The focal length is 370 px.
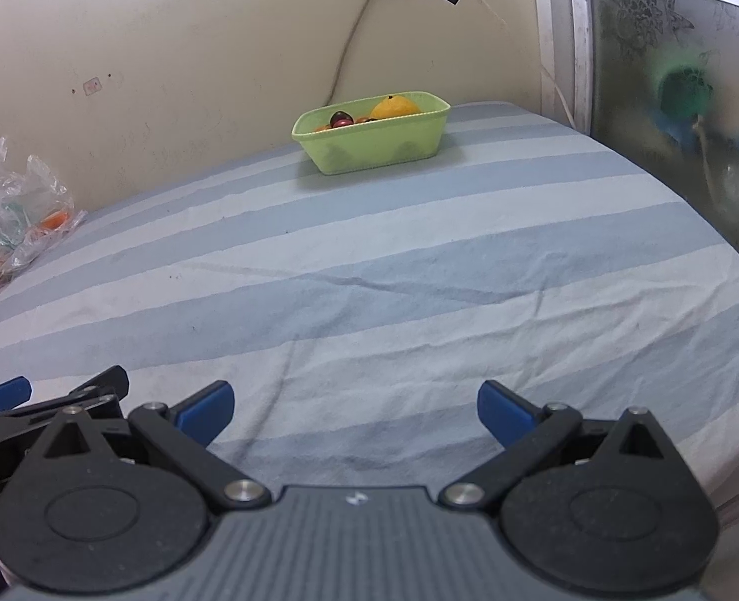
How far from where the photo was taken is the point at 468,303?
21.9cm

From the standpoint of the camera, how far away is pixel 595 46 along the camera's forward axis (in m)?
0.418

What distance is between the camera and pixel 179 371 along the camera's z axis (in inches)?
8.46

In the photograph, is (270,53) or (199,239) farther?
(270,53)

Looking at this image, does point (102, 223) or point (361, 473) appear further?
point (102, 223)

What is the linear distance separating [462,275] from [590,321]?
0.289 feet

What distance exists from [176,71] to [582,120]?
68.5 centimetres

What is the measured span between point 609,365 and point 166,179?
657 mm

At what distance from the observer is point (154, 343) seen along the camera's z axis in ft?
0.778

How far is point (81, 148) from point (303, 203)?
0.481 metres

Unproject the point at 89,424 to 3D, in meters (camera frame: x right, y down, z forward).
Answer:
(-0.066, 0.030, 0.067)

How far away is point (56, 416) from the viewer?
66 mm

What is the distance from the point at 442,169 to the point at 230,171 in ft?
1.010

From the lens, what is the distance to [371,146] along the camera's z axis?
0.361m

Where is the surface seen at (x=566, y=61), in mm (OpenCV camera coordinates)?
(346, -408, 478)

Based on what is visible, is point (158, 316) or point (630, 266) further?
point (158, 316)

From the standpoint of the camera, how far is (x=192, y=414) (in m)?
0.097

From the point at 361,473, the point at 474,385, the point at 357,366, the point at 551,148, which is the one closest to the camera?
the point at 361,473

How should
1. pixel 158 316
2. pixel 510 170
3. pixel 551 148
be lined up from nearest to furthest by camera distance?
pixel 158 316 < pixel 510 170 < pixel 551 148

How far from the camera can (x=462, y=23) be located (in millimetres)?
462

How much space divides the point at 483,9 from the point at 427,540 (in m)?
0.672

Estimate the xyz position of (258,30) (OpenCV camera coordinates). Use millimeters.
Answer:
(-159, -400, 426)

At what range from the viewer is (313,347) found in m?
0.214
